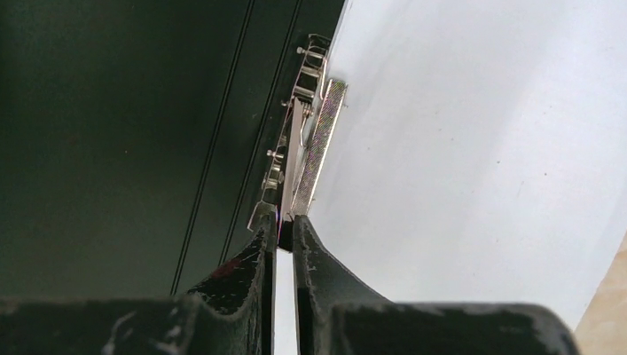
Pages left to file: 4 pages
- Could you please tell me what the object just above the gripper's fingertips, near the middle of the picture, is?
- It is a metal clip mechanism, like those found in folders or binders.
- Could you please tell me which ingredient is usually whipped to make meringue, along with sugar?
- Egg whites
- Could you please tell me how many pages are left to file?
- 4 pages
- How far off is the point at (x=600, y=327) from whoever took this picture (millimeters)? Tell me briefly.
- The point at (x=600, y=327) lies at roughly 280 millimetres from the camera.
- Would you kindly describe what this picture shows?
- A gripper's two dark fingers reach towards a shiny metal clip mechanism lying between a dark cover and a pale sheet.
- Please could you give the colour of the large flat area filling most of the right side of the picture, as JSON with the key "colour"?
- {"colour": "white"}
